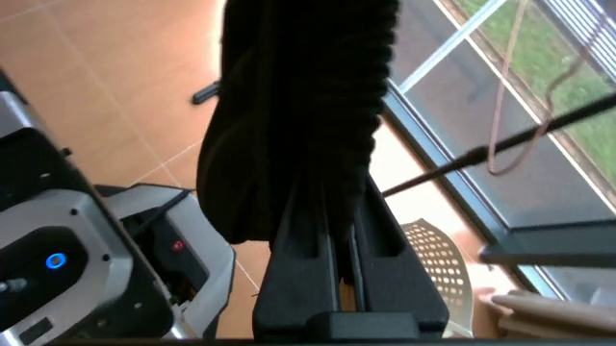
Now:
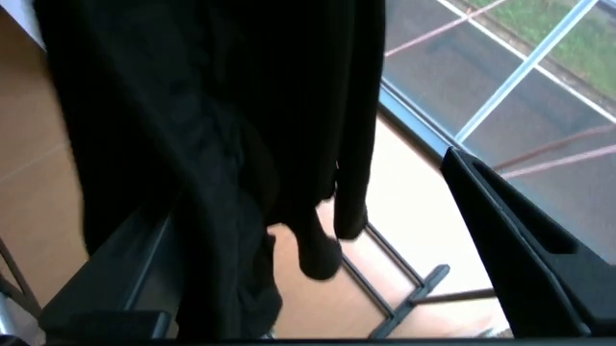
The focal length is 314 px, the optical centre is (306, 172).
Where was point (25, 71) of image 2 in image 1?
out of view
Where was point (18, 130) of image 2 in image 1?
out of view
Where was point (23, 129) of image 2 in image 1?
out of view
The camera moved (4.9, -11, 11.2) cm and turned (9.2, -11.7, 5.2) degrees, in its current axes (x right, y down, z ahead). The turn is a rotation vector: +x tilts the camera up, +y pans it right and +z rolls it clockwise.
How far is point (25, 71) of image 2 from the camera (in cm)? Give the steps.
Same point in image 1: out of view, so can't triangulate
Depth by eye ≈ 143.9 cm
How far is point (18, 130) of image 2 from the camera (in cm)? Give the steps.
Same point in image 1: out of view, so can't triangulate
Depth by eye ≈ 132.0 cm
